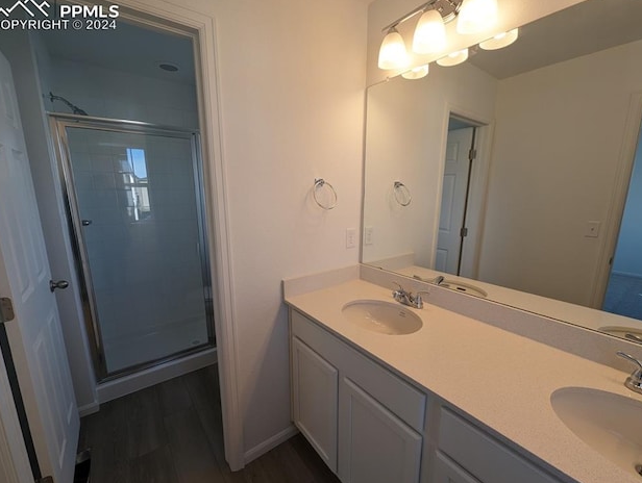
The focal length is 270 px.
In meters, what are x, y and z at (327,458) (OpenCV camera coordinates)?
(0.03, 1.05, 1.30)

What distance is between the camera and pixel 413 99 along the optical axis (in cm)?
153

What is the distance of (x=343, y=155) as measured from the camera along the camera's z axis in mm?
1580

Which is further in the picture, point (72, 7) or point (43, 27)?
point (43, 27)

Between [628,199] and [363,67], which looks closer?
[628,199]

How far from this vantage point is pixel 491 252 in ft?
4.17

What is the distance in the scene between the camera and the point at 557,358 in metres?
0.94

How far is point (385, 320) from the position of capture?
1.47 m

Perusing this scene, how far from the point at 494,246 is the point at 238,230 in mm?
1191

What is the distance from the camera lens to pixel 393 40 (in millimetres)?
1360

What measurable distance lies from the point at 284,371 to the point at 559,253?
4.67ft

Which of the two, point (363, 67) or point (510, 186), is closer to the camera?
point (510, 186)

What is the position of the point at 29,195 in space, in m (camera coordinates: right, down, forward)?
(-1.40, -0.22, 1.32)

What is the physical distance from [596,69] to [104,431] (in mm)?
2951

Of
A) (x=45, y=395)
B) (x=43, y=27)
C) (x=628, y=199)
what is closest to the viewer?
(x=628, y=199)

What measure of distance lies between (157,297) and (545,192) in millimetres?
2952

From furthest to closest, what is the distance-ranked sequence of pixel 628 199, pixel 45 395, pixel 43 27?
pixel 43 27 > pixel 45 395 > pixel 628 199

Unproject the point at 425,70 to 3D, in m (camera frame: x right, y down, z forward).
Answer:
(0.53, -0.87, 1.40)

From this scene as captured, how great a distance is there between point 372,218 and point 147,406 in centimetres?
199

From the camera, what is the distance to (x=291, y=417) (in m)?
1.62

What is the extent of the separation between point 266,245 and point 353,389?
30.0 inches

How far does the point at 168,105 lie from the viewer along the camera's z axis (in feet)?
8.01

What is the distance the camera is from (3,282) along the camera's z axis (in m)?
0.95
